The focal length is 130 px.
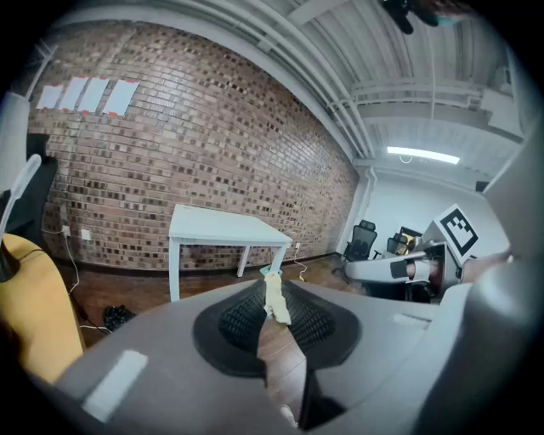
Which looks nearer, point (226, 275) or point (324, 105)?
point (226, 275)

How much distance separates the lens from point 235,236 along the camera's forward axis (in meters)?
0.688

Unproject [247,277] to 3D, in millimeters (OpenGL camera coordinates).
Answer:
(-302, -747, -1490)

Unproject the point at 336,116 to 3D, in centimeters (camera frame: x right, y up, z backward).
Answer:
(98.7, 155.4, -155.8)

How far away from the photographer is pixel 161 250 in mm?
912

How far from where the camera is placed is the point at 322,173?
1996 mm

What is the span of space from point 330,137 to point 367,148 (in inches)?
40.48

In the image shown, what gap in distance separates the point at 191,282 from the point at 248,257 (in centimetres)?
70.8

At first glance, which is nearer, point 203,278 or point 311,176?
point 203,278

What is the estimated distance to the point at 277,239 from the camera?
873 millimetres

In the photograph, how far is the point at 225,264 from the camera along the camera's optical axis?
1.370 meters

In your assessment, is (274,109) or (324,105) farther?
(324,105)

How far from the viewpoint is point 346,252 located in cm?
225.2

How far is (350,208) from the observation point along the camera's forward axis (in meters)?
3.259

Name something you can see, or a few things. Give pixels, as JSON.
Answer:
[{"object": "small white tissue", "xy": [274, 302]}]

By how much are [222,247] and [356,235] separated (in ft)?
8.047

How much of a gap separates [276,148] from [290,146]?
222mm

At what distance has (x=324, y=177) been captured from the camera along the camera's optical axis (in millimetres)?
2054
